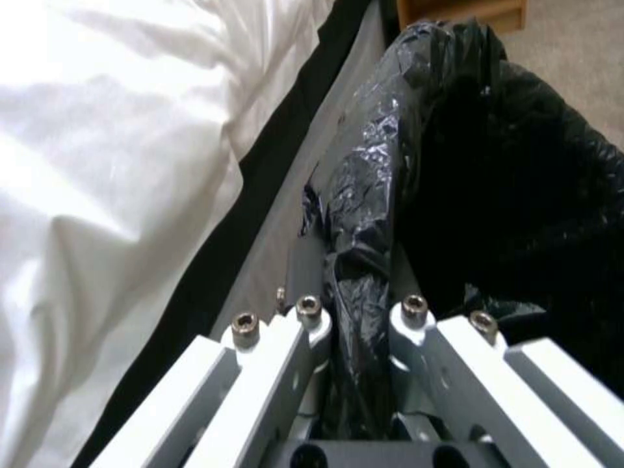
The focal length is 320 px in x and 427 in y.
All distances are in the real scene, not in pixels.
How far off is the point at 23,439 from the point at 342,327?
250 mm

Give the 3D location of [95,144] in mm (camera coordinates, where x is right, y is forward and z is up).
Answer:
(-156, 226, 48)

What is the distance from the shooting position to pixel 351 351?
3.66 inches

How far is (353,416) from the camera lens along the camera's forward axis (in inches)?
3.69

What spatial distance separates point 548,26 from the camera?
3.289 ft

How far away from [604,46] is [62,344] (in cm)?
120.7

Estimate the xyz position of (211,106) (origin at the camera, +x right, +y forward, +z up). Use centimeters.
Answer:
(-10.5, 33.0, 9.9)

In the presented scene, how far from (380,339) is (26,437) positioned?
26.0 cm

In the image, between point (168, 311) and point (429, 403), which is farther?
point (168, 311)

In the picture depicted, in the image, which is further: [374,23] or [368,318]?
[374,23]

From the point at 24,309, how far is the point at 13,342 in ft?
0.059

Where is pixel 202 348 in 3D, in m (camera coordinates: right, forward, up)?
(-0.029, 0.084, -0.023)

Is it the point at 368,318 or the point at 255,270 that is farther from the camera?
the point at 255,270

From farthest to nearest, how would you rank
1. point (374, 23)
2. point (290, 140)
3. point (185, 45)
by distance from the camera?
1. point (374, 23)
2. point (290, 140)
3. point (185, 45)

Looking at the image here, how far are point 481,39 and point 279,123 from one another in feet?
1.498

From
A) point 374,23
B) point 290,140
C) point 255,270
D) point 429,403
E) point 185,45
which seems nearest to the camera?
point 429,403

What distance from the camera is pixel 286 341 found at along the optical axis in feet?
0.274

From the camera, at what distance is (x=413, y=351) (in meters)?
0.089

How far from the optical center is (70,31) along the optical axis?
0.727 feet

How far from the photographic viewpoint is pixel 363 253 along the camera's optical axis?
10.1cm

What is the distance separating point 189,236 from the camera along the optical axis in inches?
12.63

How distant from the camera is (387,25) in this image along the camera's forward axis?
124.3cm

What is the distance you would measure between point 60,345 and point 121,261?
0.187ft
